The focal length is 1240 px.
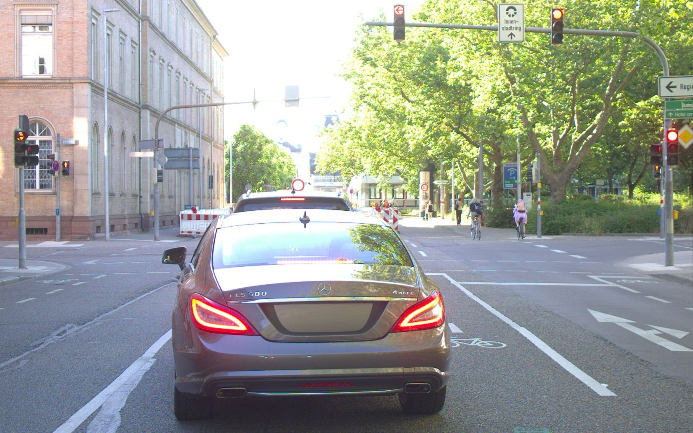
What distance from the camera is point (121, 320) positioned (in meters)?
15.9

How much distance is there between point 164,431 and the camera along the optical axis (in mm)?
7779

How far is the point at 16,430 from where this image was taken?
8.39m

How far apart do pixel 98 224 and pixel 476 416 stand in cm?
3876

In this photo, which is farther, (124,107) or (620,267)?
(124,107)

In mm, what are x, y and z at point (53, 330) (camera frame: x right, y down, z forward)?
(-3514, 1422, 14962)

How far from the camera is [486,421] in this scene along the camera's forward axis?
850 cm

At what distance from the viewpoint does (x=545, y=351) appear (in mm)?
12540

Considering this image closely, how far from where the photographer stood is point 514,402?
9.32 m

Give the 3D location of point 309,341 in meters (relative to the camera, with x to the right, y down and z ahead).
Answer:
(-0.21, 0.78, 7.56)

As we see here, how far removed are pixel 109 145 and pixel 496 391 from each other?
40449 mm

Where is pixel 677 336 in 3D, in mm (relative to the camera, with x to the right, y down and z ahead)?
(3847, 1423, 14270)

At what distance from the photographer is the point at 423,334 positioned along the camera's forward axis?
7678 mm

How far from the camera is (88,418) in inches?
346

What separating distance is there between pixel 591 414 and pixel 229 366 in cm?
291

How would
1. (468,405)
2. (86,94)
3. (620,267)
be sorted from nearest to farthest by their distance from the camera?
1. (468,405)
2. (620,267)
3. (86,94)

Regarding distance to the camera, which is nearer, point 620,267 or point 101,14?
point 620,267

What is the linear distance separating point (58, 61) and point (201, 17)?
29.9 metres

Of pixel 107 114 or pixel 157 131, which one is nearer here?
pixel 107 114

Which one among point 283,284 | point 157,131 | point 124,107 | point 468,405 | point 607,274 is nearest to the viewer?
point 283,284

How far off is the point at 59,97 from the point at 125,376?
36794mm

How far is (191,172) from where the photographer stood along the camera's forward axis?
71587 mm

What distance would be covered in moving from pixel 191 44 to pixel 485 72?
2224 centimetres
